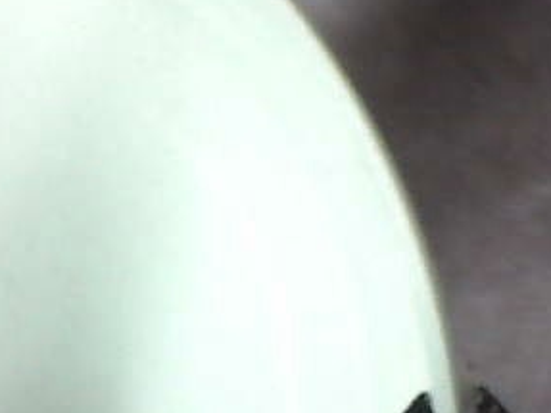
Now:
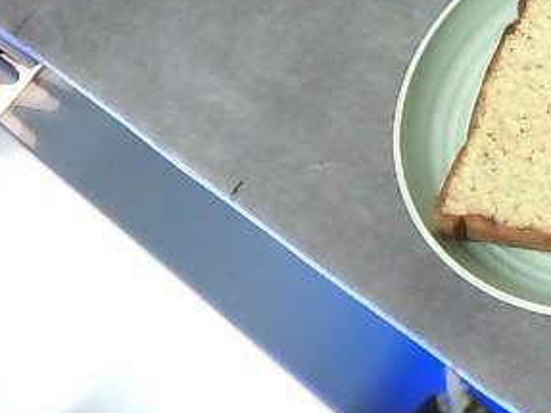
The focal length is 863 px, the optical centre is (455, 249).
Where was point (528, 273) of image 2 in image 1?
out of view
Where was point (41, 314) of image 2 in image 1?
out of view
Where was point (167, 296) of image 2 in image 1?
out of view
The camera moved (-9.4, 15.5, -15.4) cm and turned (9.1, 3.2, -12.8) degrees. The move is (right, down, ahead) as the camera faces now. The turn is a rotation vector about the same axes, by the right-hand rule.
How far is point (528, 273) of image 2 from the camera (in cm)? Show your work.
In image 1: out of view, so can't triangulate
Estimated depth ≈ 37.9 cm
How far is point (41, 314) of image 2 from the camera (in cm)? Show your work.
In image 1: out of view, so can't triangulate
Estimated depth ≈ 45.1 cm
